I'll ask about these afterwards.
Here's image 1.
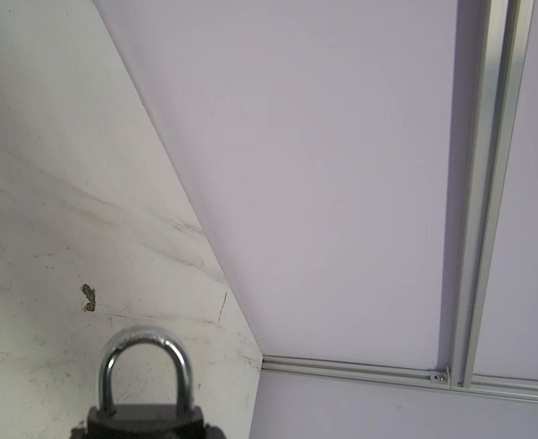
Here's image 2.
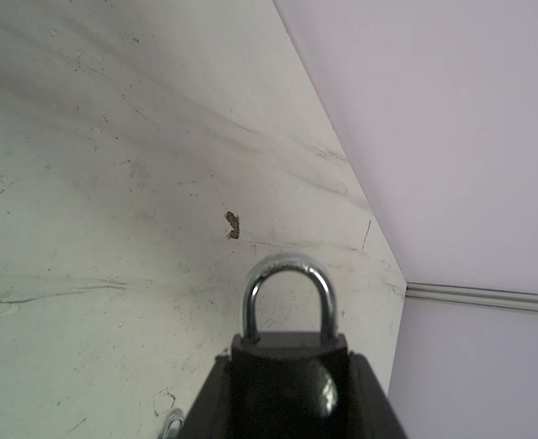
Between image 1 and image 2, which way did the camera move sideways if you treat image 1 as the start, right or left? left
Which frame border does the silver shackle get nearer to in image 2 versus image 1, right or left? right
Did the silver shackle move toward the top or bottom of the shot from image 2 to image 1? bottom
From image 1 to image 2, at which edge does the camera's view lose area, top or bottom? top
